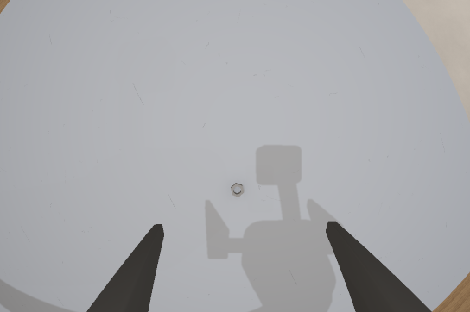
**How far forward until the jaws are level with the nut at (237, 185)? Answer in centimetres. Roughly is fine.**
8 centimetres

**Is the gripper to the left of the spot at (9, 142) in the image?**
No

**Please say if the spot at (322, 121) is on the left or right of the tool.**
Right

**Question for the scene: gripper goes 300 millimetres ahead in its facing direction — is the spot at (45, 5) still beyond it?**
No

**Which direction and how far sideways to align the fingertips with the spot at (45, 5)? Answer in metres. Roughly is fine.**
Left: 0.21 metres

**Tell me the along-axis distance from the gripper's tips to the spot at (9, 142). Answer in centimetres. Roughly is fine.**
11 centimetres

